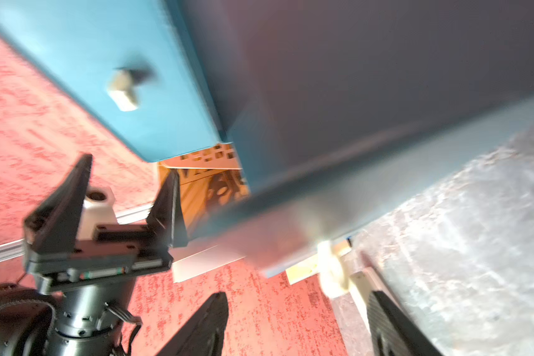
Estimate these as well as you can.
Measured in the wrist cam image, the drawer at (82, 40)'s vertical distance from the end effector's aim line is 0.103 m up.
